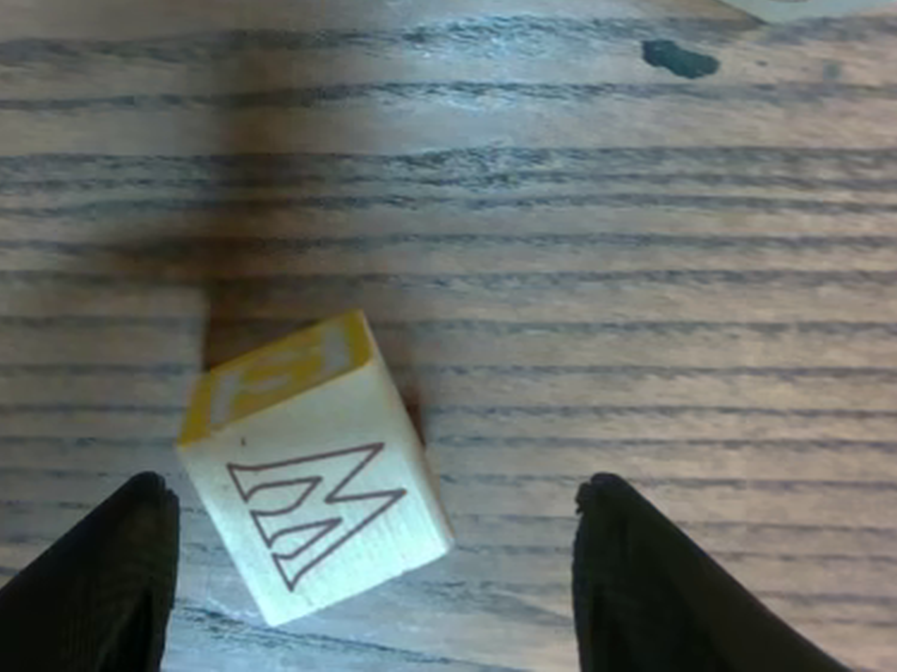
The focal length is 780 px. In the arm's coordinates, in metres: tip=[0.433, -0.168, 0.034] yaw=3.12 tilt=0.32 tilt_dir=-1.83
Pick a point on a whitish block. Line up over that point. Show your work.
Whitish block: pixel (297, 446)
Spot straight below the gripper: (352, 484)
Gap right in the picture ≈ -0.007 m
Gap up in the picture ≈ 0.006 m
Picture right, in the arm's axes = (cos(yaw), sin(yaw)) = (cos(3.12), sin(3.12)) = (-1.000, 0.022)
Picture up, in the arm's axes = (-sin(yaw), cos(yaw)) = (-0.022, -1.000)
Move = gap right × picture right + gap up × picture up = -0.007 × (-1.000, 0.022) + 0.006 × (-0.022, -1.000) = (0.007, -0.006) m
New position = tip + move = (0.433, -0.168) + (0.007, -0.006) = (0.440, -0.174) m
Length of the move = √(0.007² + (-0.006)²) = 0.009 m
Already lined up (within 0.02 m)? 0.009 < 0.02, so yes
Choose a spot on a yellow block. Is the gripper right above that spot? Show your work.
Yellow block: pixel (328, 350)
Spot straight below the gripper: (352, 484)
Gap right in the picture ≈ -0.002 m
Gap up in the picture ≈ 0.015 m
Picture right, in the arm's axes = (cos(yaw), sin(yaw)) = (cos(3.12), sin(3.12)) = (-1.000, 0.022)
Picture up, in the arm's axes = (-sin(yaw), cos(yaw)) = (-0.022, -1.000)
Move = gap right × picture right + gap up × picture up = -0.002 × (-1.000, 0.022) + 0.015 × (-0.022, -1.000) = (0.002, -0.015) m
New position = tip + move = (0.433, -0.168) + (0.002, -0.015) = (0.435, -0.183) m
Length of the move = √(0.002² + (-0.015)²) = 0.015 m
Lined up (within 0.02 m)? 0.015 < 0.02, so yes
